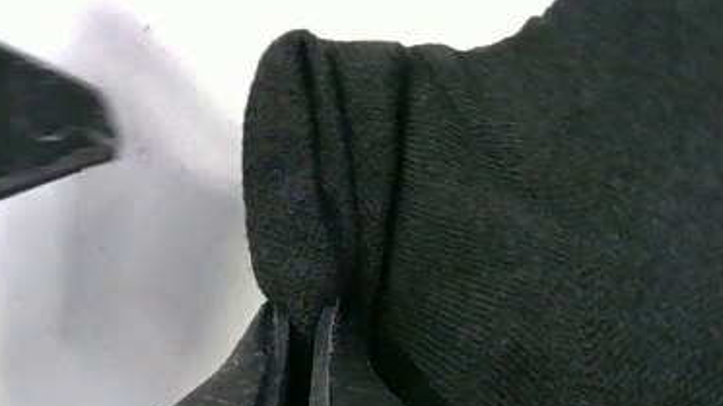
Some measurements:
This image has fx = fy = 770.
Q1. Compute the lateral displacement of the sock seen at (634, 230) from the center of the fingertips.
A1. Looks like 5.6 centimetres right.

